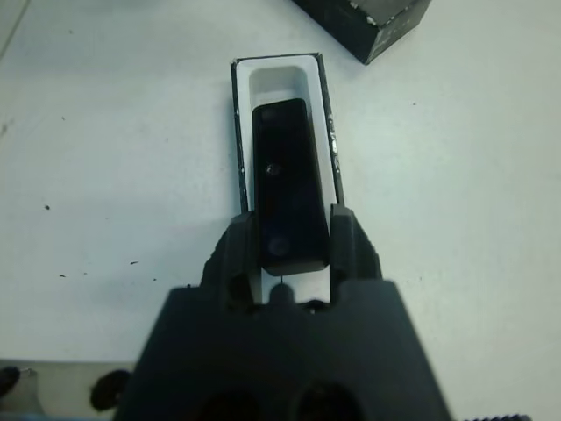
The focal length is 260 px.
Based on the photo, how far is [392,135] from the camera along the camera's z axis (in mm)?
161

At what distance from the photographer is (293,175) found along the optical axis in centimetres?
11.7

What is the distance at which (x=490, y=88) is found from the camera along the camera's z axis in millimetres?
171

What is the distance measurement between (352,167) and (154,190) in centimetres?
11.5

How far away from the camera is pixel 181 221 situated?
14.4cm

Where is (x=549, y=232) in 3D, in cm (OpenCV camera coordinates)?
(15.6, 0.5, 15.3)

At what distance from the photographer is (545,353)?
13.9cm

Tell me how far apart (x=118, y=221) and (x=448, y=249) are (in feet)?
0.607

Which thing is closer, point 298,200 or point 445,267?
point 298,200

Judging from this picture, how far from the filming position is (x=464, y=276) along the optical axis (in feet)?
0.477

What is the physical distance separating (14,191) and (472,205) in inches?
10.44

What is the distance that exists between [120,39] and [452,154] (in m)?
0.225

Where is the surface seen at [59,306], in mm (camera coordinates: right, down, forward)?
(-119, 42, 132)

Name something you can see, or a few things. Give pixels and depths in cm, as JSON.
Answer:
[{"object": "box", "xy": [282, 74], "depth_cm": 14.5}]

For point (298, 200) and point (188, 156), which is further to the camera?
point (188, 156)

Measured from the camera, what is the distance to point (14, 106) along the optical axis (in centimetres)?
15.4

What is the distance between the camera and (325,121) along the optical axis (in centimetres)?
13.0
